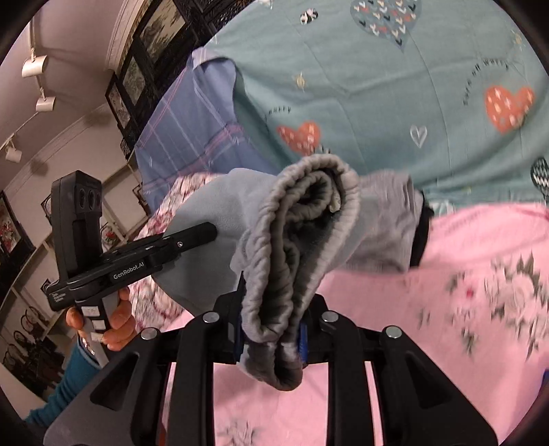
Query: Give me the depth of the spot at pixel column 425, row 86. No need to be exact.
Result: 11 in
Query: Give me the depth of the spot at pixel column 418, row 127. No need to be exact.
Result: 14 in
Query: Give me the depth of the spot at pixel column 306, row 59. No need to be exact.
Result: 15 in
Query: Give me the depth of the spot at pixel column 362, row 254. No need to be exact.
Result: 15 in
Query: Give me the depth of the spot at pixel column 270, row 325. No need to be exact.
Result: 3 in
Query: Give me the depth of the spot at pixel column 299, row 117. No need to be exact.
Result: 21 in
